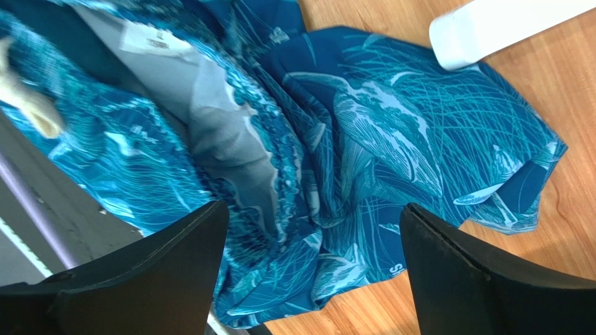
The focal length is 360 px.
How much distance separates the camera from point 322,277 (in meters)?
0.250

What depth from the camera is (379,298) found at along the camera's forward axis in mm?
283

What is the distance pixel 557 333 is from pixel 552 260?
23.5 cm

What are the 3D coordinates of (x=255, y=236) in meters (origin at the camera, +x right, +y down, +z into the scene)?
(-0.024, 0.040, 0.210)

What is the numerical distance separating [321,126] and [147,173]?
112 millimetres

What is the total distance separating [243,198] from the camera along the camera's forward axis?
20.6cm

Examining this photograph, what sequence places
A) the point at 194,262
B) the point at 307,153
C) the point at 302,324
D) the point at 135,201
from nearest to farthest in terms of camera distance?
the point at 194,262 < the point at 307,153 < the point at 135,201 < the point at 302,324

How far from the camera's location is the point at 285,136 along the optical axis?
184 mm

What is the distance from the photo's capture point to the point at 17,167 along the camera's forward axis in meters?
0.308

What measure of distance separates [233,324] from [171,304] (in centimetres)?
18.5

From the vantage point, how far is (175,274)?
0.097 m

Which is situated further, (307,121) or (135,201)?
(135,201)

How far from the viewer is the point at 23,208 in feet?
1.063

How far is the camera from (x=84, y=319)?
0.060 m

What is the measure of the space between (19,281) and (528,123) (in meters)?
0.453

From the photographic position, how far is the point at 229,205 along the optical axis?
0.665 feet

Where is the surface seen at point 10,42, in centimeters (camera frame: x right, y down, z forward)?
(-14.4, -6.3, 18.5)

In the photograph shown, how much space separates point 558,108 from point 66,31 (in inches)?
10.83

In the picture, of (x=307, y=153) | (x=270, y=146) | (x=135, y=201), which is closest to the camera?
(x=270, y=146)

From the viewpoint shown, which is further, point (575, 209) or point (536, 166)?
point (575, 209)

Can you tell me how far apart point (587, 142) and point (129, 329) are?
253mm

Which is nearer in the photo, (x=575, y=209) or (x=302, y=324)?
(x=575, y=209)

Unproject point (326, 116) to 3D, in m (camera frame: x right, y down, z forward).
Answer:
(0.016, -0.029, 0.205)
